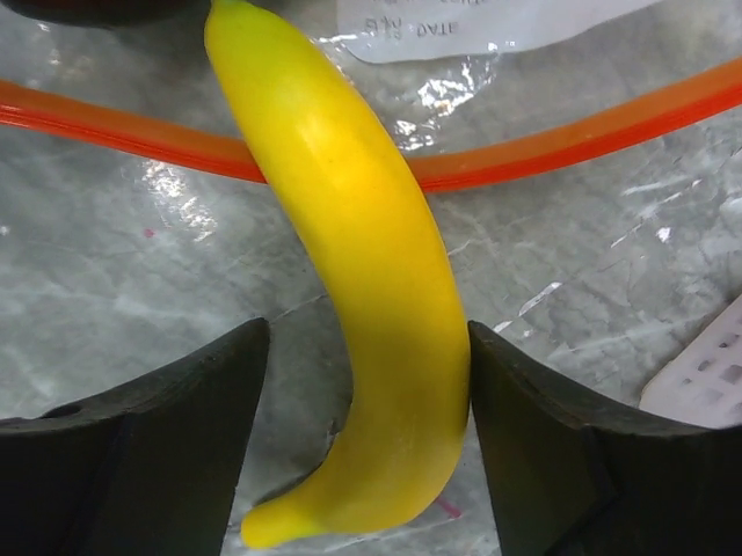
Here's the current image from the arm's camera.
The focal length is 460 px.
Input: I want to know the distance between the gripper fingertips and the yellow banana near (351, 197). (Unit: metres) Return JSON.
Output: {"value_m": 0.056}
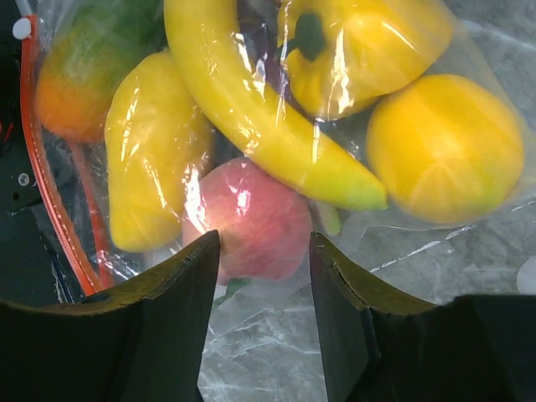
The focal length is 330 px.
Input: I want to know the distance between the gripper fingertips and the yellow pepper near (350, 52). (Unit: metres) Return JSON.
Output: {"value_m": 0.090}
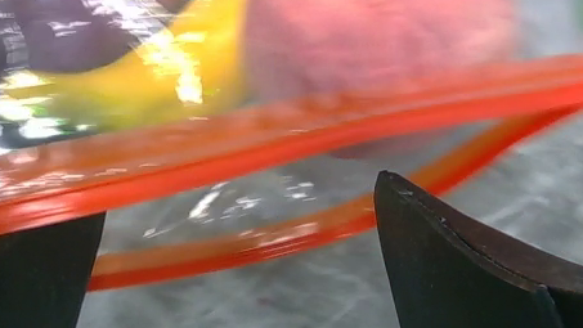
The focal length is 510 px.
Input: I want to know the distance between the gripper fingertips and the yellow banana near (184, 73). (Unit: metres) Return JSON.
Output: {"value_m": 0.057}
